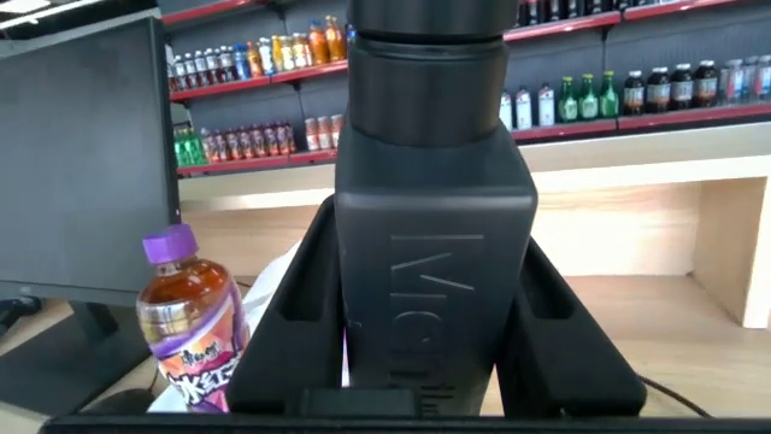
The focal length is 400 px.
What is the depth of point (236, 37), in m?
1.922
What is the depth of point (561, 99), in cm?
163.5
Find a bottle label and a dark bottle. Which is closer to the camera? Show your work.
Bottle label: at (199, 355), depth ≈ 21.6 cm
Dark bottle: at (681, 77), depth ≈ 144.9 cm
Comparison: 21.6 < 144.9
Closer to the camera: bottle label
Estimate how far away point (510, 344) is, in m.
0.085
